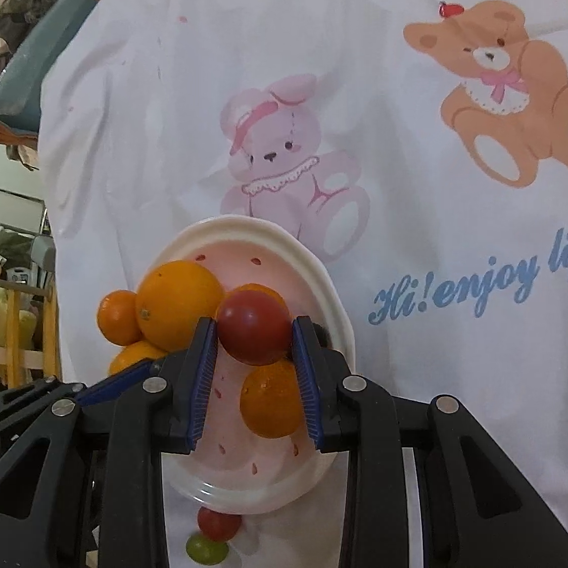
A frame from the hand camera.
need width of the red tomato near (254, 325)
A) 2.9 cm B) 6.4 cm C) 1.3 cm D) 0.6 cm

A

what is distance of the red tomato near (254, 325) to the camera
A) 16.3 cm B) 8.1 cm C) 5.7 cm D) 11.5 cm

D

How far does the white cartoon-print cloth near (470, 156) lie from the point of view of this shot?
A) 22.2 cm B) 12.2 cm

B

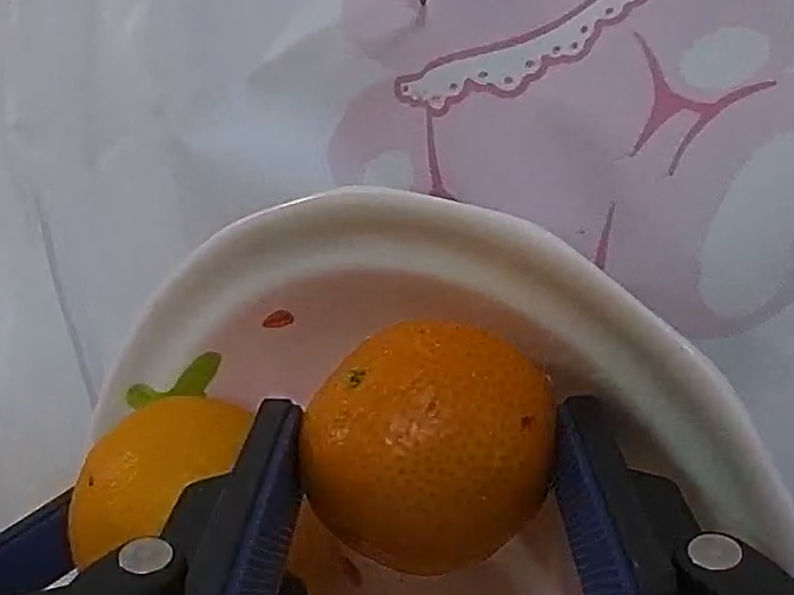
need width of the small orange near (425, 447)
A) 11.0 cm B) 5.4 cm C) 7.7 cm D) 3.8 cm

D

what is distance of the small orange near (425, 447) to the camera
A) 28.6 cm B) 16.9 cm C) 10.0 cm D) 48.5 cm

C

